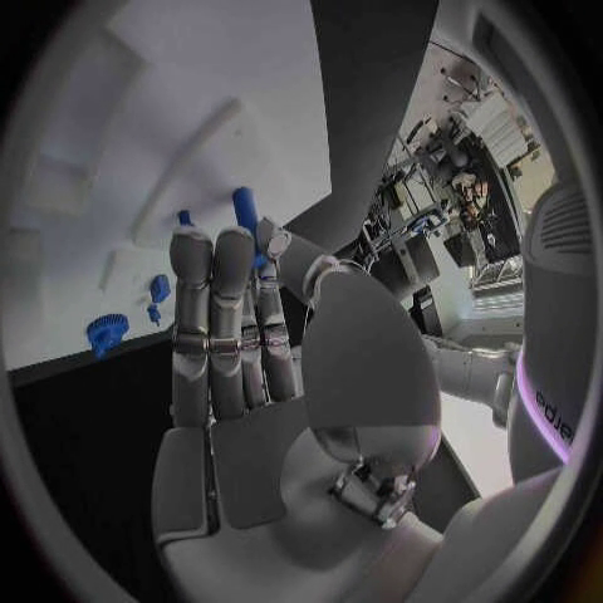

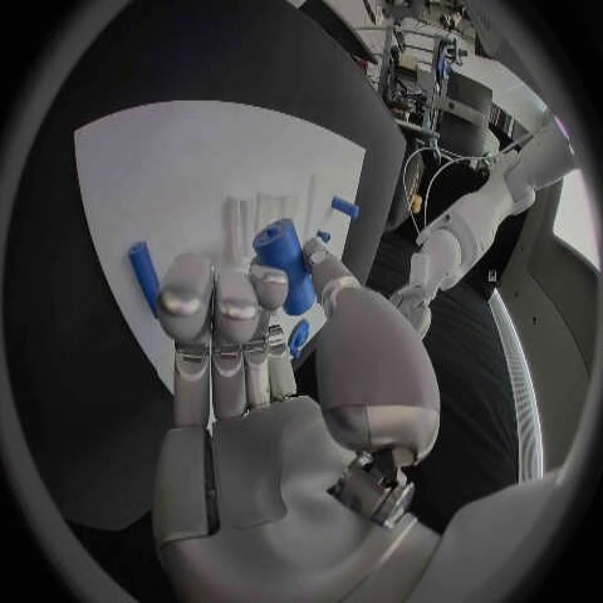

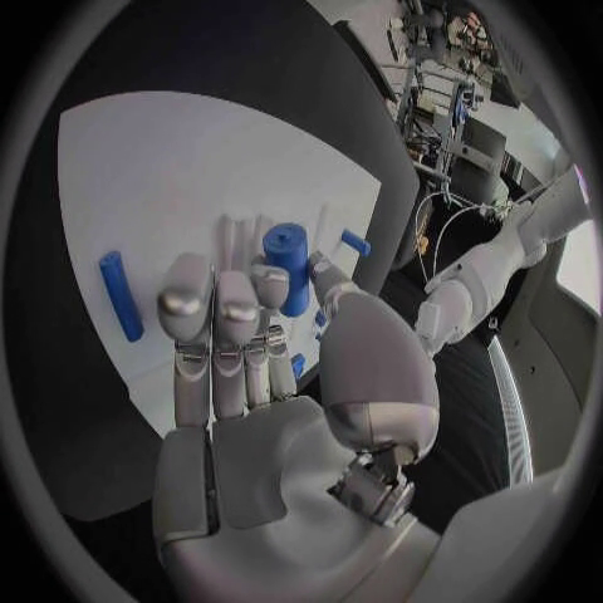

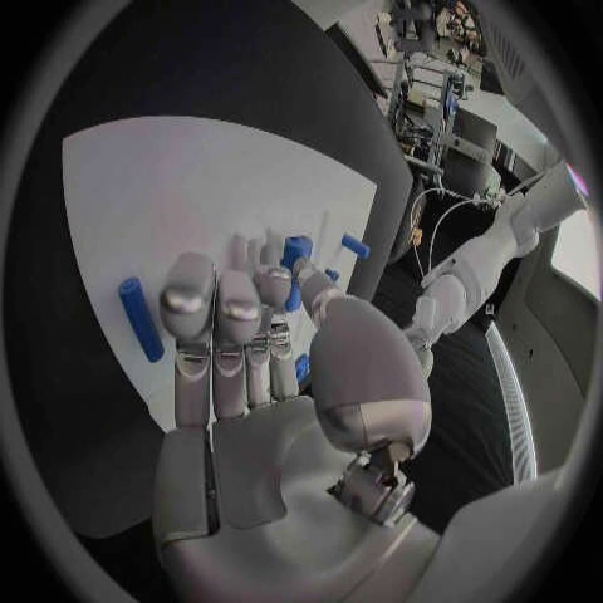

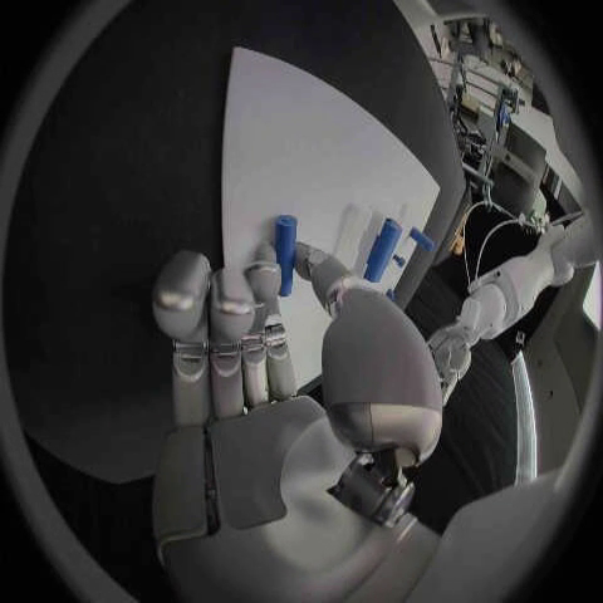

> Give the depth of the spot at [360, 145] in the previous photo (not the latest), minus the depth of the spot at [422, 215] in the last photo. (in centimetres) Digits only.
-5.9
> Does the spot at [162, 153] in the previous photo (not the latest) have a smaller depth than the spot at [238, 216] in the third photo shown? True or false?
True
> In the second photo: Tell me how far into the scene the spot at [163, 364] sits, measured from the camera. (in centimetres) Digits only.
13.7
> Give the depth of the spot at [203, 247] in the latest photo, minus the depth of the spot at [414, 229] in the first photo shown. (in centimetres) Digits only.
-105.8
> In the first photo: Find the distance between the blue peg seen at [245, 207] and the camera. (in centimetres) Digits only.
11.4
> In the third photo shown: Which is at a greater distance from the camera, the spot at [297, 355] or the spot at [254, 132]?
spot at [297, 355]
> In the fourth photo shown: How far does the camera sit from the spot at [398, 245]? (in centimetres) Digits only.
126.9
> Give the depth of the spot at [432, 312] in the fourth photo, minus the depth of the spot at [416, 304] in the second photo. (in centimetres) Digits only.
-4.6
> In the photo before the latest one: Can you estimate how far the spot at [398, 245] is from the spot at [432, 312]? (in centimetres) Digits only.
127.7
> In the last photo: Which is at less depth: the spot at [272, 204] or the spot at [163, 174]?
spot at [163, 174]
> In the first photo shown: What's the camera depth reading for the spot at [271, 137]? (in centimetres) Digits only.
9.5
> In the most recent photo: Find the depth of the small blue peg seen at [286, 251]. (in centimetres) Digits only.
11.5
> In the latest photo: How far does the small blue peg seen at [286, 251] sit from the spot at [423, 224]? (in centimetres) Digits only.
32.0
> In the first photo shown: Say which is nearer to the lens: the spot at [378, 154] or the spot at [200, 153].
spot at [200, 153]
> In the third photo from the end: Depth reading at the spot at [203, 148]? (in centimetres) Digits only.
7.9
